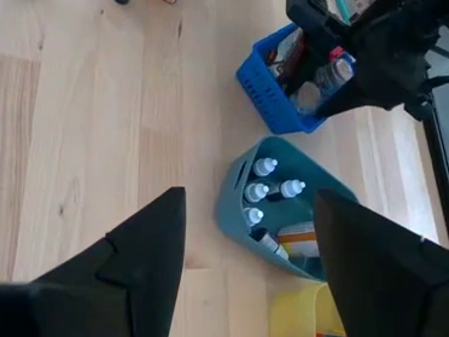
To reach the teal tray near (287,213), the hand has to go right.
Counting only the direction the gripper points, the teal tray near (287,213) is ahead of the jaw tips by 0.291m.
